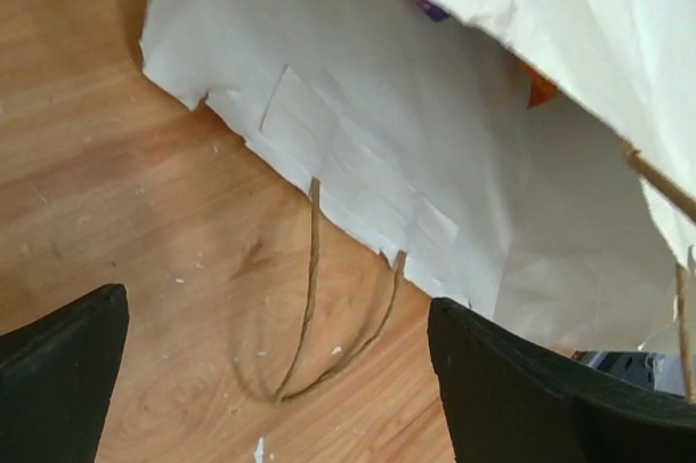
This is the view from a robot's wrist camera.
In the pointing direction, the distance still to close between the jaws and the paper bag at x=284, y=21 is 6.1 inches.
